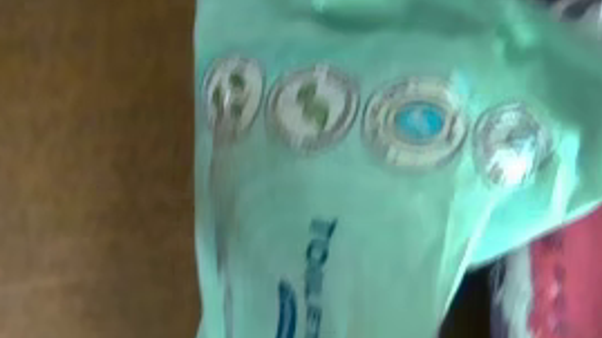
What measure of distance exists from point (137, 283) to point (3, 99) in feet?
0.157

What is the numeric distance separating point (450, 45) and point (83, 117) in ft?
0.262

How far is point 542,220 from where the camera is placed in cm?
10.5

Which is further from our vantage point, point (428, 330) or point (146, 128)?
point (146, 128)

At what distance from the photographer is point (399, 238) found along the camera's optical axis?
0.103m

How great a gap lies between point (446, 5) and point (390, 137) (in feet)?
0.072

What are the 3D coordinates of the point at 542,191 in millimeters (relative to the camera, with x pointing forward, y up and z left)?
(103, -3, -33)

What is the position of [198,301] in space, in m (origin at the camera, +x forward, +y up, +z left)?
(0.155, -0.029, 0.022)

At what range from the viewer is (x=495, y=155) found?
102 millimetres

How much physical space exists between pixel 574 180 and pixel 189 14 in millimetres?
82

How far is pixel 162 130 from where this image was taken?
0.494 ft

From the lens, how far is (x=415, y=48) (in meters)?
0.106

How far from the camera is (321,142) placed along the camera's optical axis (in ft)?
0.349

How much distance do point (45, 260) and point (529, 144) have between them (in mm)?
102

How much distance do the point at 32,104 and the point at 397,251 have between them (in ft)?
0.285

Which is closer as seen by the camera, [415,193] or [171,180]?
[415,193]

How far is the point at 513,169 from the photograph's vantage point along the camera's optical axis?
102 mm

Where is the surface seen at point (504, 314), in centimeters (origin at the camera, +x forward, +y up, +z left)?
(11.4, -2.3, -3.1)

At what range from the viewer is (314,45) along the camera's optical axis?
0.110 m

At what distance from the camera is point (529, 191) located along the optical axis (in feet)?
0.339

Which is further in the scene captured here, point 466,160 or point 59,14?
point 59,14
